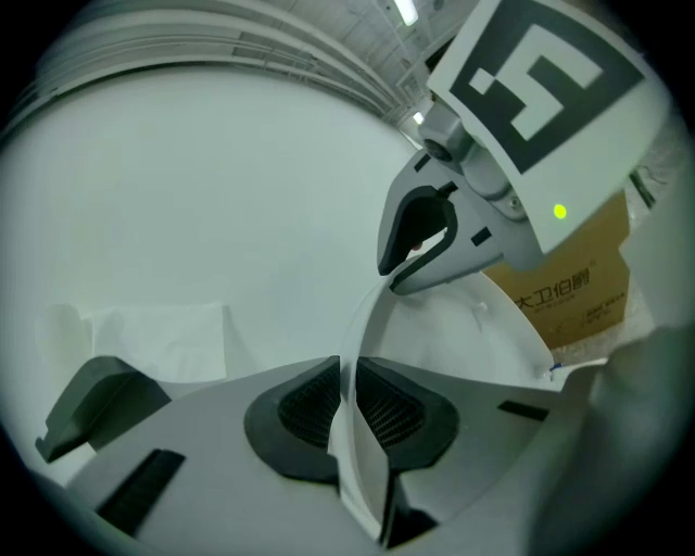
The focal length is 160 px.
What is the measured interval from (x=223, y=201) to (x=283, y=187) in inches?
5.87

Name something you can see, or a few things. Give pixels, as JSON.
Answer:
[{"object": "white plastic toilet lid", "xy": [457, 337]}]

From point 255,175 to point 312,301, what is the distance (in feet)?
1.049

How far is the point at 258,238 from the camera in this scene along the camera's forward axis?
10.66 inches

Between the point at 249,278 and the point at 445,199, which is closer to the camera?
the point at 445,199

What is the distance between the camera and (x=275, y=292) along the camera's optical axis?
0.835 feet

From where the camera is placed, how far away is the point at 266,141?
0.380m

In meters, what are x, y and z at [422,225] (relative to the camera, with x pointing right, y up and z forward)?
(0.072, 0.051, 0.149)

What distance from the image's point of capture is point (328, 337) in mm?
278

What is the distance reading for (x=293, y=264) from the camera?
0.962 feet

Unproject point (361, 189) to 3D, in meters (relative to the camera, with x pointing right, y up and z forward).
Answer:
(0.043, 0.321, 0.559)

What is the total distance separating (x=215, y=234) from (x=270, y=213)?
117mm

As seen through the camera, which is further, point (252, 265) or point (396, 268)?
point (252, 265)

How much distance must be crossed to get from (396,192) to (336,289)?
0.230 m

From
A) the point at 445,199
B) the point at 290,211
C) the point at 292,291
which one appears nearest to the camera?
the point at 445,199

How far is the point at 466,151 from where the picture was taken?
62mm

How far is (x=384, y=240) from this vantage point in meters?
0.154

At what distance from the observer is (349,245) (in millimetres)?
400
